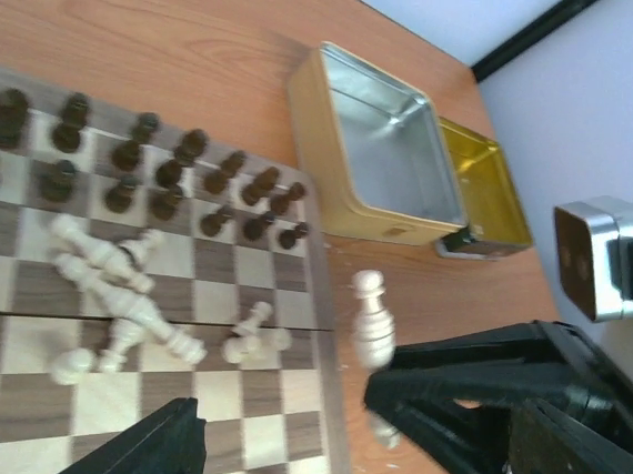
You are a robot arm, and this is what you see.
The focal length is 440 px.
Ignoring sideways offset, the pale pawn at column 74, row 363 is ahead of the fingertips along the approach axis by 8.5 centimetres.
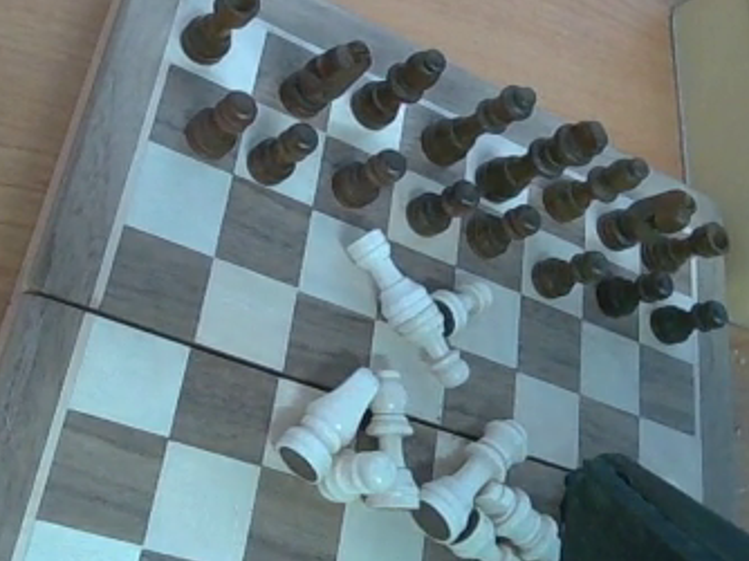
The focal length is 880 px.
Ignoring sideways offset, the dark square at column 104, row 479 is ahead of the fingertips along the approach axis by 11.2 centimetres.
